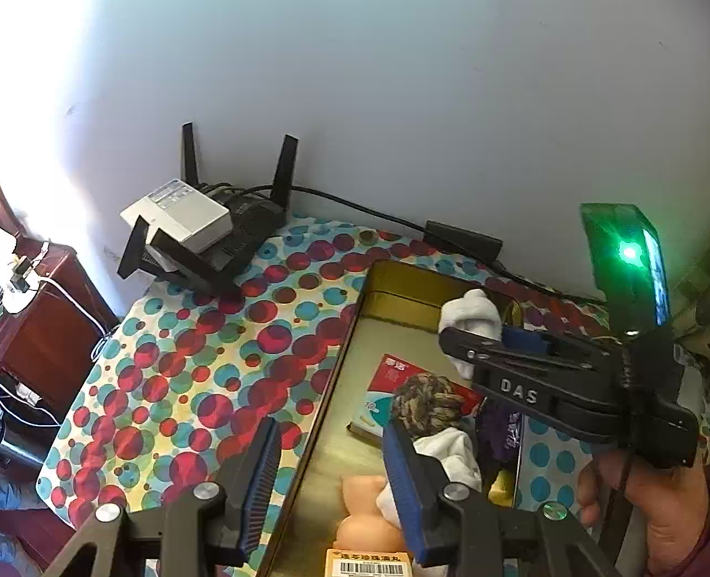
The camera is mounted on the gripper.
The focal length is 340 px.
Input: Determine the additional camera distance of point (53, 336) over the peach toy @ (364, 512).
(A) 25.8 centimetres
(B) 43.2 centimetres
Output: B
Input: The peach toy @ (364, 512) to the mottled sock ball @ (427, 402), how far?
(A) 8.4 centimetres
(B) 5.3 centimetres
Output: A
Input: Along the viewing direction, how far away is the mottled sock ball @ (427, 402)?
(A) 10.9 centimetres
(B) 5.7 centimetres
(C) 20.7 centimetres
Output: C
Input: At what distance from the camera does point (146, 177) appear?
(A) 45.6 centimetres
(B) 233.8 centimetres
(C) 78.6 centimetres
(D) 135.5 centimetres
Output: A
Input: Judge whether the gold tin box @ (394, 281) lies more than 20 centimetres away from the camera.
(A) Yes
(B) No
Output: A
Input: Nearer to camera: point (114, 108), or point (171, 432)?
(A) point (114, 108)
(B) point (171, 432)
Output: B
